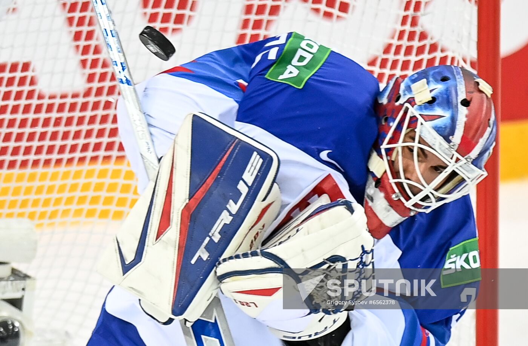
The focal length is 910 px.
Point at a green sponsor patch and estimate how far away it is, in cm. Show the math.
Pixel: (298, 61)
Opposite edges: (273, 80), (319, 44)
Size in pixels = sqrt((319 - 273)**2 + (80 - 44)**2) = 58 px
Physical size ~ 10.3 cm
Distance = focal length * physical size / size in pixels = 910 * 10.3 / 58 = 161.6 cm
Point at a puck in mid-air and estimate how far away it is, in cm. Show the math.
Pixel: (157, 43)
Opposite edges: (142, 30), (171, 56)
Size in pixels = sqrt((171 - 142)**2 + (56 - 30)**2) = 39 px
Physical size ~ 7.3 cm
Distance = focal length * physical size / size in pixels = 910 * 7.3 / 39 = 170.3 cm
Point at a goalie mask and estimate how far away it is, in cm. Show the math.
Pixel: (429, 143)
Opposite edges: (375, 236), (470, 72)
Size in pixels = sqrt((470 - 375)**2 + (236 - 72)**2) = 190 px
Physical size ~ 32.4 cm
Distance = focal length * physical size / size in pixels = 910 * 32.4 / 190 = 155.2 cm
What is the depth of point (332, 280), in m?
1.36
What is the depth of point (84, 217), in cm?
207.7
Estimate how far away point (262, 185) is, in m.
1.37
